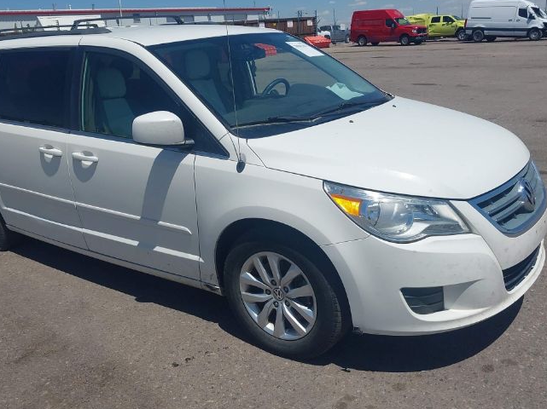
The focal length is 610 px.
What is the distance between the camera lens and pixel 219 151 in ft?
11.3

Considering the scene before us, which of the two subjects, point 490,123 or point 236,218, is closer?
point 236,218

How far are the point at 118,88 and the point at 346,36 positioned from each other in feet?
190

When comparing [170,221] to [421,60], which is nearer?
[170,221]

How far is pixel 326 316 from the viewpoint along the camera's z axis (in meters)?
3.20

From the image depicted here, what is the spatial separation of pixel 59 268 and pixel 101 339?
141 cm

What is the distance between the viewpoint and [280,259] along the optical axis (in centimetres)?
332

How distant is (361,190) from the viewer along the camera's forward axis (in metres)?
3.01

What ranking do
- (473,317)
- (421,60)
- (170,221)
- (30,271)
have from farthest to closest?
(421,60) > (30,271) > (170,221) > (473,317)

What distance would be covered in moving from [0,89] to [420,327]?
3.74 metres

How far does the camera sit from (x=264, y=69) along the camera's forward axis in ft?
14.6

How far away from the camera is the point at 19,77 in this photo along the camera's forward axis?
182 inches

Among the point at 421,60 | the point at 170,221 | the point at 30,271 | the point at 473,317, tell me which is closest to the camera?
the point at 473,317

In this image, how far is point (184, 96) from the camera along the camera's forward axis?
3.59m

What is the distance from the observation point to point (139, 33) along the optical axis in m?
4.16

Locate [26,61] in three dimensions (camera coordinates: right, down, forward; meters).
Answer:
(-1.91, -1.11, 4.57)

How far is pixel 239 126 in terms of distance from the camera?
139 inches

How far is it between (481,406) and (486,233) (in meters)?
0.83

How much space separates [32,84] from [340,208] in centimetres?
277

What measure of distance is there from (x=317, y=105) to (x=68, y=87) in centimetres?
177

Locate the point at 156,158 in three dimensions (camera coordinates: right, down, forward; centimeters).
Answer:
(-72, -29, 368)

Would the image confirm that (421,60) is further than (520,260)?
Yes

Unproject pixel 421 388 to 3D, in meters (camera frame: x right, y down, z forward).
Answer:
(0.75, 0.94, 3.18)
